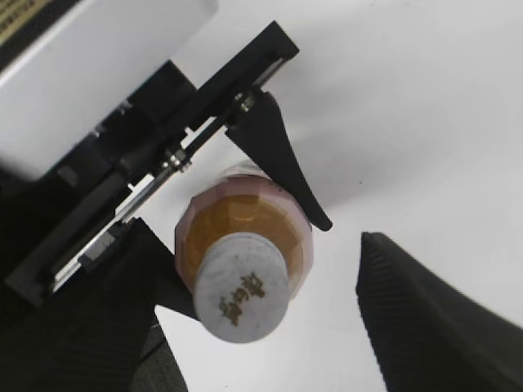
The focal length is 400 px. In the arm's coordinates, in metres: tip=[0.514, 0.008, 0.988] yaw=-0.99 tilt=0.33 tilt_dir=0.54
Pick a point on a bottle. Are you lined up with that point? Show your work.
Bottle: at (238, 220)
Where the gripper would land: (259, 264)
Offset right in the picture ≈ -0.007 m
Offset up in the picture ≈ 0.006 m
Picture right, in the arm's axes = (cos(yaw), sin(yaw)) = (cos(-0.99), sin(-0.99)) = (0.549, -0.836)
Picture up, in the arm's axes = (-sin(yaw), cos(yaw)) = (0.836, 0.549)
Move = offset right · picture right + offset up · picture up = -0.007 · (0.549, -0.836) + 0.006 · (0.836, 0.549) = (0.001, 0.009) m
Goal = tip + move = (0.514, 0.008) + (0.001, 0.009) = (0.515, 0.017) m
Distance to move = √(0.001² + 0.009²) = 0.009 m
Lined up (within 0.02 m)? 0.009 < 0.02, so yes
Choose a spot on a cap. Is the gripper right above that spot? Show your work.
Cap: at (243, 286)
Where the gripper would land: (259, 264)
Offset right in the picture ≈ -0.004 m
Offset up in the picture ≈ -0.007 m
Picture right, in the arm's axes = (cos(yaw), sin(yaw)) = (cos(-0.99), sin(-0.99)) = (0.549, -0.836)
Picture up, in the arm's axes = (-sin(yaw), cos(yaw)) = (0.836, 0.549)
Move = offset right · picture right + offset up · picture up = -0.004 · (0.549, -0.836) + (-0.007) · (0.836, 0.549) = (-0.008, 0.000) m
Goal = tip + move = (0.514, 0.008) + (-0.008, 0.000) = (0.506, 0.008) m
Distance to move = √((-0.008)² + 0.000²) = 0.008 m
Lined up (within 0.02 m)? 0.008 < 0.02, so yes
